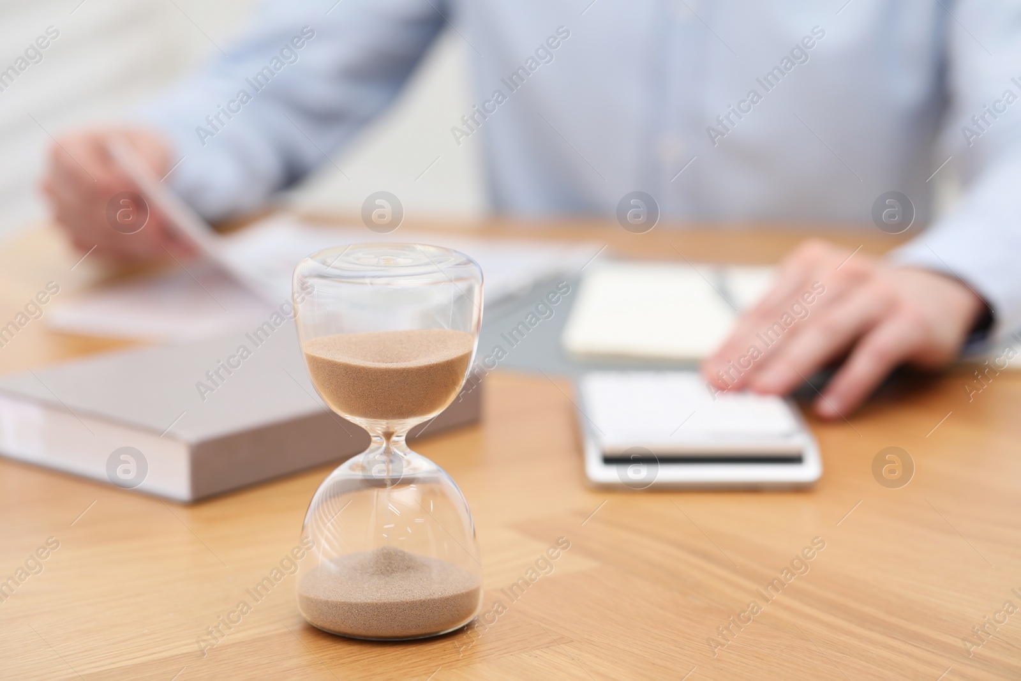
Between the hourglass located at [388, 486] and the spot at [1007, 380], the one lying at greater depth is the spot at [1007, 380].
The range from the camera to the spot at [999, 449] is 27.3in.
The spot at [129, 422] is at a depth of 24.5in.
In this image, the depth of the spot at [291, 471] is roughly 25.4in.
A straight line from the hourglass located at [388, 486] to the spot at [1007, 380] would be 15.5in long.
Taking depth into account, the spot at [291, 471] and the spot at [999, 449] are 12.8in apart.
